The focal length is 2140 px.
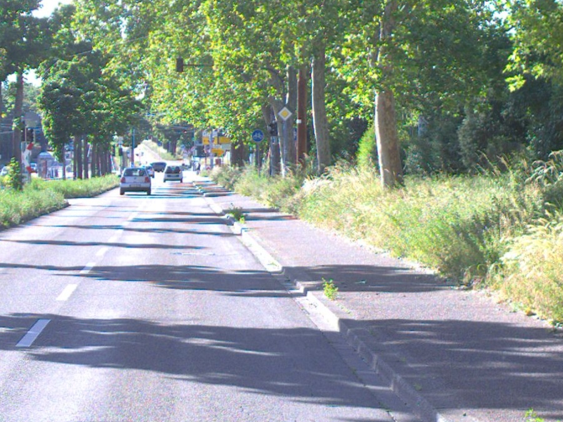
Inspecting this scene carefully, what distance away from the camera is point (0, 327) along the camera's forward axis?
1920 cm

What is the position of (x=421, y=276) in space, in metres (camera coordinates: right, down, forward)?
(1.66, 0.77, 25.54)

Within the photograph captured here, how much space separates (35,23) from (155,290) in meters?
40.5

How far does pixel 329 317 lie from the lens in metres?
20.7

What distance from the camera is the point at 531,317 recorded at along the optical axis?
18855 mm

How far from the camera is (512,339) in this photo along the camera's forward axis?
1690 cm

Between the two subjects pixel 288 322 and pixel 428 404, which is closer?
pixel 428 404

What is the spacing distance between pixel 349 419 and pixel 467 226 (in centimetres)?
1429

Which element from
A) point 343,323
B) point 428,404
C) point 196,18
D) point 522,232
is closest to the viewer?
point 428,404

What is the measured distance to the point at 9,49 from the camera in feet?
182

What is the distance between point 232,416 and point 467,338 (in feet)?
15.0

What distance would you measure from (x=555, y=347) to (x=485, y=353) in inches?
27.0

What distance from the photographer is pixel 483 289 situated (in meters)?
22.7

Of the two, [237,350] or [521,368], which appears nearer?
[521,368]

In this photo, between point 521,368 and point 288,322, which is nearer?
point 521,368

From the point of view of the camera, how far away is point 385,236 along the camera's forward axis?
34723mm

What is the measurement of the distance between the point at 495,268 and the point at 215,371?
346 inches

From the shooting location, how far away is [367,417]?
1297cm

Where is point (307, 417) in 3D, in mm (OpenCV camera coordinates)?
(158, 1238, 12943)

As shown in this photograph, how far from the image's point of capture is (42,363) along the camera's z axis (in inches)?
635

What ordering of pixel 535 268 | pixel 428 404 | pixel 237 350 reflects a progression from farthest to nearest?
pixel 535 268 → pixel 237 350 → pixel 428 404

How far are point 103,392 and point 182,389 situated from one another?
56 centimetres

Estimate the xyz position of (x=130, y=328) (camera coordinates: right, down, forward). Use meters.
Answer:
(-1.37, 1.05, 19.34)
